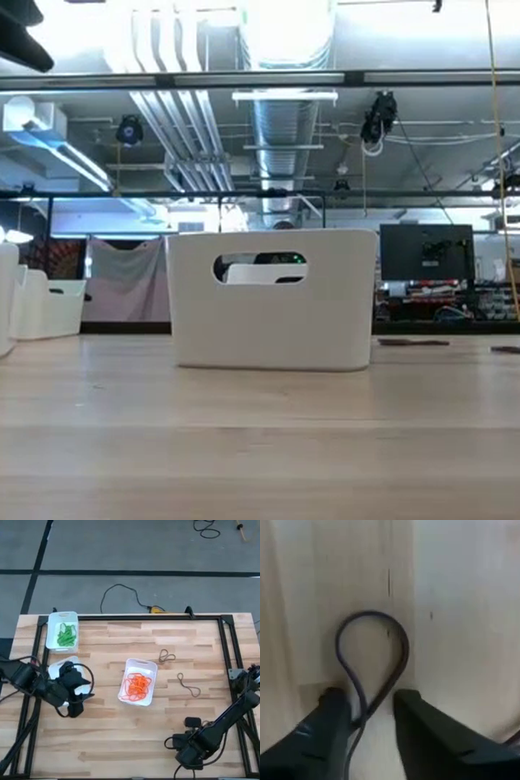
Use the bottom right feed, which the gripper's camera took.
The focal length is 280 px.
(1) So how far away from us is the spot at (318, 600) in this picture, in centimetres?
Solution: 8.3
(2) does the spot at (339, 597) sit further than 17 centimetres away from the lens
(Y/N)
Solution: N
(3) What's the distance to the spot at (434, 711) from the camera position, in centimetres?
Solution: 8.6
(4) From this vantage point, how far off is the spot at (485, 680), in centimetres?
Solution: 10.1
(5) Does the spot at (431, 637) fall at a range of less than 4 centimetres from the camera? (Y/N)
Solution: N
